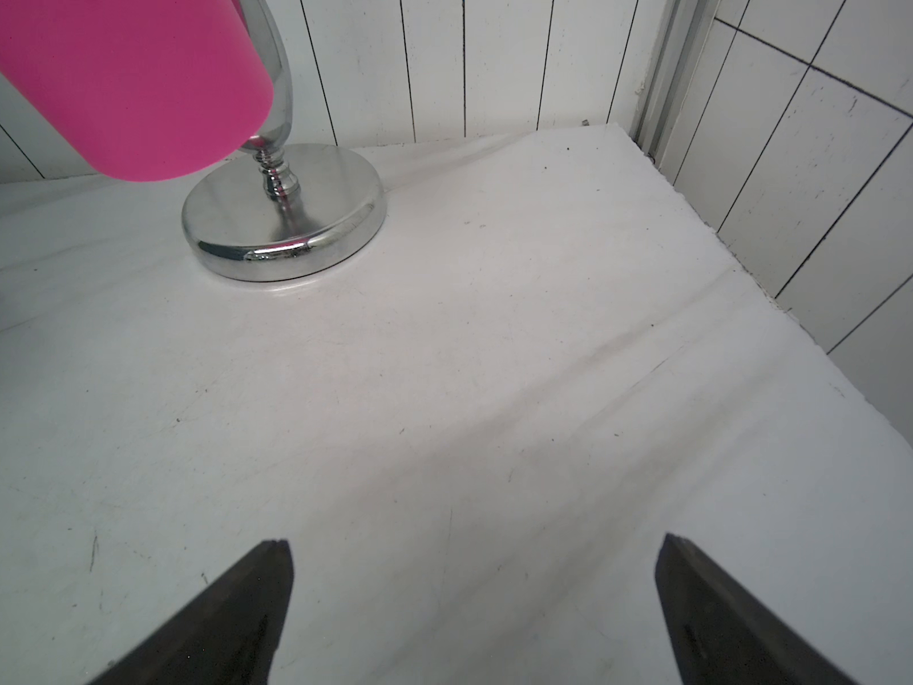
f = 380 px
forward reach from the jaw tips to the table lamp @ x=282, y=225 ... 21.4 centimeters
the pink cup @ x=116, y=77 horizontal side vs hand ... Left
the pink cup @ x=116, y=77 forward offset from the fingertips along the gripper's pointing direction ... 8.8 centimeters
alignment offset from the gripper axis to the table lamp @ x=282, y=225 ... 13.7 centimeters to the left, 3.6 centimeters up
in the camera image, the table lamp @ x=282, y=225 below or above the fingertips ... Above
